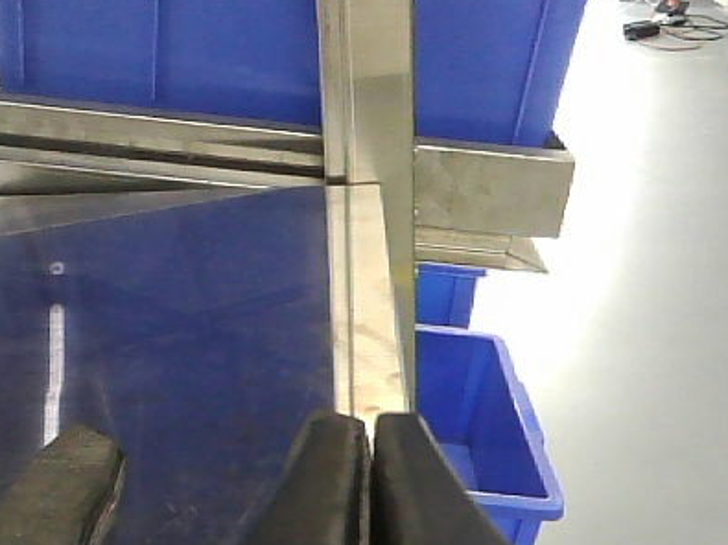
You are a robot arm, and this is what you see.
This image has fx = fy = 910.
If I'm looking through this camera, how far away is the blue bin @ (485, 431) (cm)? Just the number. 124.1
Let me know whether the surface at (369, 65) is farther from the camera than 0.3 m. Yes
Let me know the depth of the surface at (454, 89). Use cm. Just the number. 72.1
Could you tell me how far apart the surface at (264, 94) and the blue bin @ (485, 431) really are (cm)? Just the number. 68.1
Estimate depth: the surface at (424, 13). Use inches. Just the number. 27.2
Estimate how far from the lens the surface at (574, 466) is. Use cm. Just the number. 162.9
